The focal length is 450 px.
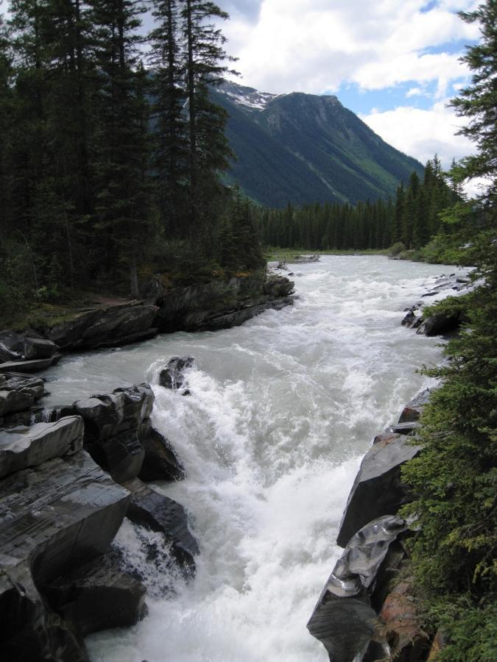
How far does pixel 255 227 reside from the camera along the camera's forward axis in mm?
32438

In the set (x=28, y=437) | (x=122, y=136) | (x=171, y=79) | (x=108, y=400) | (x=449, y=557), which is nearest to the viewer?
(x=449, y=557)

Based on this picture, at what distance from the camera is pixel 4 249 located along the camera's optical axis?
21.2 meters

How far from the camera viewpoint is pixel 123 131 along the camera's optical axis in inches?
885

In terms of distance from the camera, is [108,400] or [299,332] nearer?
[108,400]

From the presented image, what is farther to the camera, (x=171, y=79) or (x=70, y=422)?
(x=171, y=79)

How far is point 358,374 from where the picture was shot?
1791 cm

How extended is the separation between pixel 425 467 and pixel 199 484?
7782mm

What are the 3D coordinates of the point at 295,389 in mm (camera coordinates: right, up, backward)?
(1760, -2186, -16766)

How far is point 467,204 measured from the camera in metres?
7.48

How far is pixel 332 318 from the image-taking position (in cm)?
2859

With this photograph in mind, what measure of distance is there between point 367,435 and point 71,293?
15952mm

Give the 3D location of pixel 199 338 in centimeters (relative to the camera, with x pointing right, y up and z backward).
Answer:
(-259, -41, -2359)

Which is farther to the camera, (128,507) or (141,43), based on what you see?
(141,43)

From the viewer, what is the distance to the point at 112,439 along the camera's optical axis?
12.0m

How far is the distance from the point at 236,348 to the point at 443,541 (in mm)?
15941

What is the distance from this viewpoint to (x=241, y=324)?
27.7 meters

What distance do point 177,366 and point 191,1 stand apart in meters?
23.2

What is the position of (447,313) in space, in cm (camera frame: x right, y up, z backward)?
(369, 32, -834)

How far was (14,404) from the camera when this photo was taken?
38.6 feet

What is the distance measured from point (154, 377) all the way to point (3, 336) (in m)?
5.81

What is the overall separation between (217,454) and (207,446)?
1.44 ft

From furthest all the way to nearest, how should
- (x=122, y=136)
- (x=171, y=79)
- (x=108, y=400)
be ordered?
1. (x=171, y=79)
2. (x=122, y=136)
3. (x=108, y=400)
